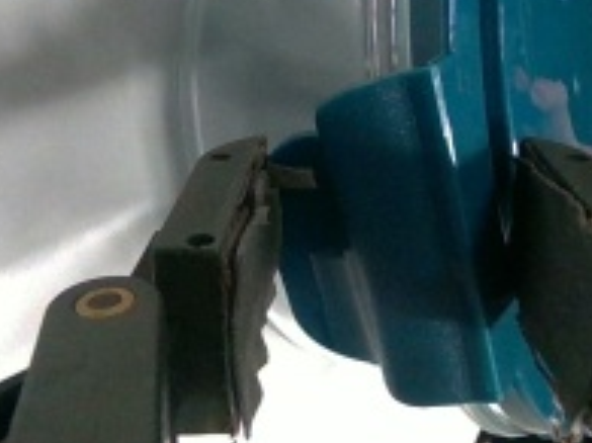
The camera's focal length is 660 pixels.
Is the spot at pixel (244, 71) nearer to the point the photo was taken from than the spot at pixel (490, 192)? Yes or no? no
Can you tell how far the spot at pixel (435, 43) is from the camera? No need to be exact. Estimated at 0.08 meters.
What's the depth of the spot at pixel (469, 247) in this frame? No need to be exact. I'd estimate 0.08 meters.
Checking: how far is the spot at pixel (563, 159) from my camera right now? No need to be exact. Around 0.08 meters.
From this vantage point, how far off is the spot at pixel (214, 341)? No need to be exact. I'd say 0.08 meters.
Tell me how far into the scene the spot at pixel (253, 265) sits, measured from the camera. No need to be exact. That's 0.08 meters.
